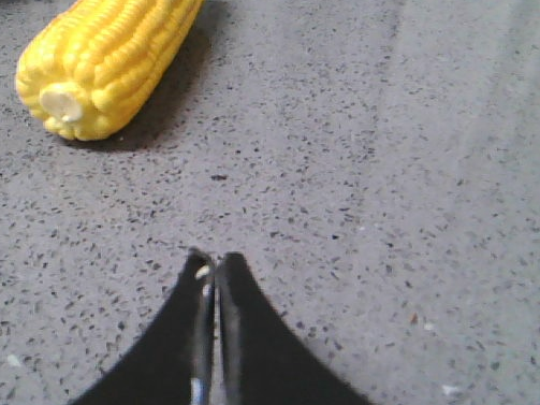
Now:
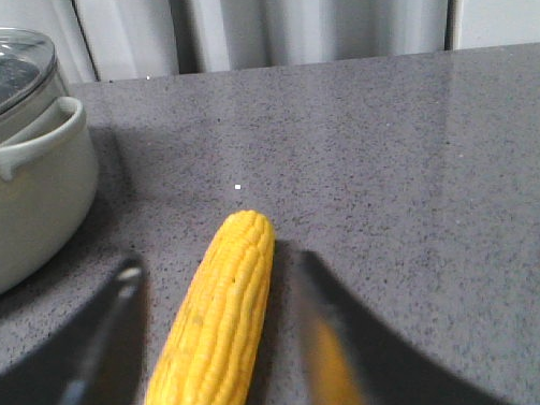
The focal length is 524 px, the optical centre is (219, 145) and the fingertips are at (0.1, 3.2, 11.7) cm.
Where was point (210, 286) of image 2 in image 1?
out of view
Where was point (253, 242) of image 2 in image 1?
out of view
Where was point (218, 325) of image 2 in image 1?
out of view
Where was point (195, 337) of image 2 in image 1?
[96, 4]
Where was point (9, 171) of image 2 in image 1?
out of view
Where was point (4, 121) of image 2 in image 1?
out of view
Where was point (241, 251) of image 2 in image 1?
out of view
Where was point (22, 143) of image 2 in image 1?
out of view
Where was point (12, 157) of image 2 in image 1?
out of view
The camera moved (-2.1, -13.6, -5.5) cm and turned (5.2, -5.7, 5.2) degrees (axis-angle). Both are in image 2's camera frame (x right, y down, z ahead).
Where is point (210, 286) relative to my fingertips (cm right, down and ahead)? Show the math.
Same point in image 1: out of view, so can't triangulate
Estimated depth ≈ 30.7 cm
Right of the camera = (x − centre x) × depth ÷ focal length = (210 − 219) × 30.7 ÷ 524 = -0.5 cm
Down from the camera = (y − centre y) × depth ÷ focal length = (286 − 145) × 30.7 ÷ 524 = 8.3 cm
From the fingertips = (right, down, depth) − fingertips = (-0.5, 8.3, 30.7) − (0.1, 3.2, 11.7) = (-0.6, 5.1, 19.0) cm
Between the fingers? no
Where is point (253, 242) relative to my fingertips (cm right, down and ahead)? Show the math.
Same point in image 1: out of view, so can't triangulate
Estimated depth ≈ 34.1 cm
Right of the camera = (x − centre x) × depth ÷ focal length = (253 − 219) × 34.1 ÷ 524 = 2.2 cm
Down from the camera = (y − centre y) × depth ÷ focal length = (242 − 145) × 34.1 ÷ 524 = 6.3 cm
From the fingertips = (right, down, depth) − fingertips = (2.2, 6.3, 34.1) − (0.1, 3.2, 11.7) = (2.1, 3.1, 22.4) cm
Between the fingers? no
